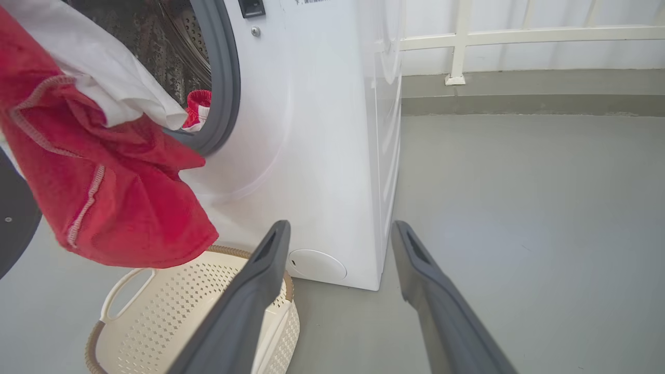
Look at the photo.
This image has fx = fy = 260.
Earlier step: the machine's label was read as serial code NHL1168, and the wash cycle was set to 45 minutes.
(1) Along the viewing direction, how far away is the basket seen at [171, 312]? (in metres) Leave out the unit.
Solution: 0.445
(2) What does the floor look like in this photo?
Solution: It is a smooth, plain grey floor.
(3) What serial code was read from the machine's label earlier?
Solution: NHL1168
(4) whats closer to the camera the white railing seen at [520, 36] or pixel [213, 162]
Solution: pixel [213, 162]
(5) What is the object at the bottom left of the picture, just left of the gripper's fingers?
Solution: A cream plastic basket with holes
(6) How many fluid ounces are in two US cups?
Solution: Two US cups hold 16 US fluid ounces.
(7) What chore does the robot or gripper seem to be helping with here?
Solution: Moving laundry at a washing machine
(8) Is pixel [275, 28] nearer than 0.3 metres to the camera or not?
Solution: Yep
